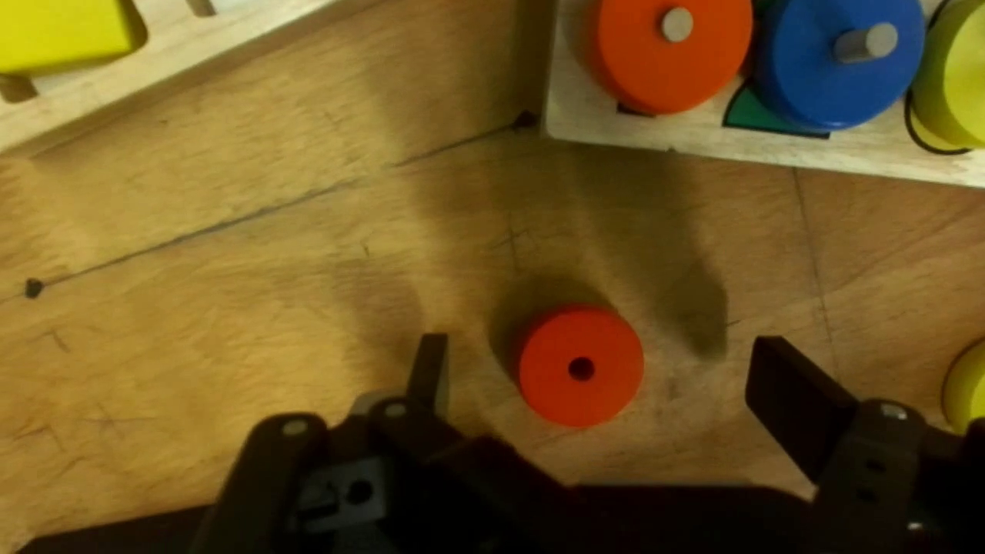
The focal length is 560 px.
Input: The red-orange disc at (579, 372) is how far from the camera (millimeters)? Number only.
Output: 162
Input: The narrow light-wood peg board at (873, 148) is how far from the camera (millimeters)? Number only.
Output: 145
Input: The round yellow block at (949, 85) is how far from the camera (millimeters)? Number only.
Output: 132
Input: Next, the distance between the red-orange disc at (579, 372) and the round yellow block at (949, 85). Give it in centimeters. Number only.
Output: 11
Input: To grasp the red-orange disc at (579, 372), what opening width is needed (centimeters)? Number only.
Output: 4
